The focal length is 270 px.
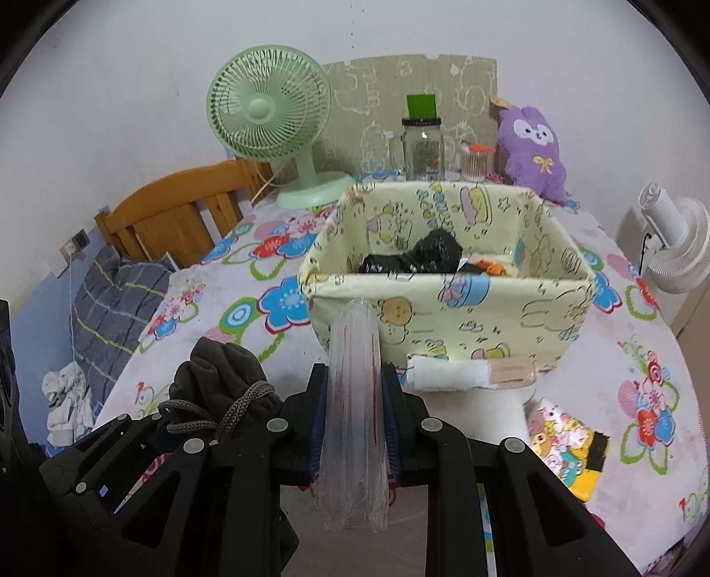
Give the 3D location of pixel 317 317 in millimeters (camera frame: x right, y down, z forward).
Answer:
(-23, 8, 179)

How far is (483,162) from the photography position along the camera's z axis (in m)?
0.454

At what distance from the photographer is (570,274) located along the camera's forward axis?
0.147 m

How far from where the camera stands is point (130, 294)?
693 millimetres

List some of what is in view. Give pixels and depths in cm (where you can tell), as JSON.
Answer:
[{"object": "fabric storage box", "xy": [444, 306], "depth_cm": 15.2}, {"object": "clear plastic roll", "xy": [355, 400]}]

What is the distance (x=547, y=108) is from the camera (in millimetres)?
373

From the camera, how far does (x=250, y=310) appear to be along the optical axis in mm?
305

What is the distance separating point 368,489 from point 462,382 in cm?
10.5

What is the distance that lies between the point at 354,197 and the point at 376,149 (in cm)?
39.2

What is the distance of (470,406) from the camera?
0.146 m

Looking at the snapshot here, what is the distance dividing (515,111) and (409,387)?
23.06 inches

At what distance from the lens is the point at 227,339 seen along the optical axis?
0.278m

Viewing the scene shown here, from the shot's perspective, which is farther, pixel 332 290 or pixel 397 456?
pixel 332 290

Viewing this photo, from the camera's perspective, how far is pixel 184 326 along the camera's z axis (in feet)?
1.003

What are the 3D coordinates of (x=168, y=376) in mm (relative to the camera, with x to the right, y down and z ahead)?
(-208, 81, 249)

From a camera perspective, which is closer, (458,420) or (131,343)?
(458,420)

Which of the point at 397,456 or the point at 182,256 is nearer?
the point at 397,456

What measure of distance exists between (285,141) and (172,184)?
1.765ft
